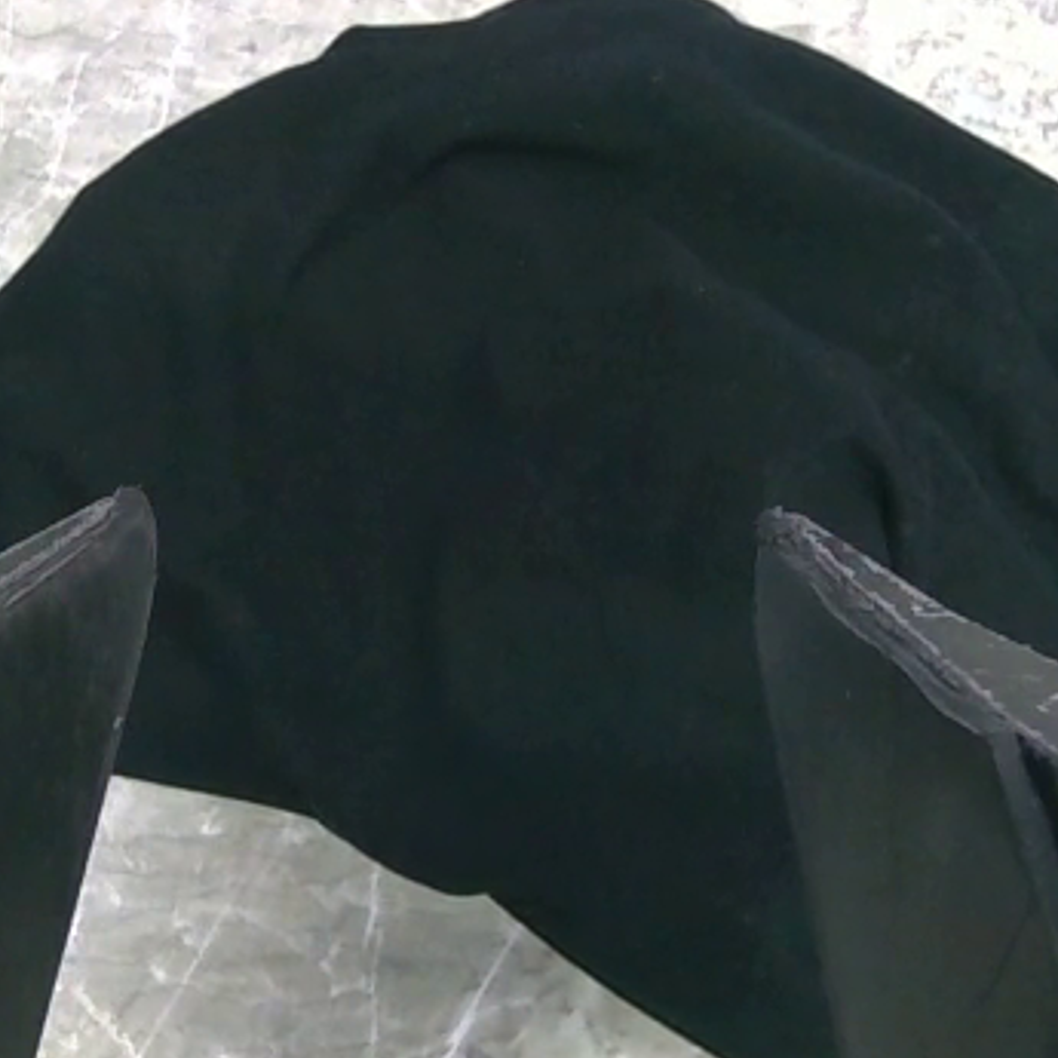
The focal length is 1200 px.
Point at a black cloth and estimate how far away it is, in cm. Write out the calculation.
Location: (464, 329)
Edges: (446, 887), (830, 61)
Span in pixels = sqrt((830 - 446)^2 + (887 - 61)^2) = 911 px
Physical span: about 24.6 cm
Distance from the camera = focal length * physical span / span in pixels = 1200 * 24.6 / 911 = 32.4 cm
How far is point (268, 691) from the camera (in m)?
0.277
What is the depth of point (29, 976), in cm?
11.3
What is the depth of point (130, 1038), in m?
0.275
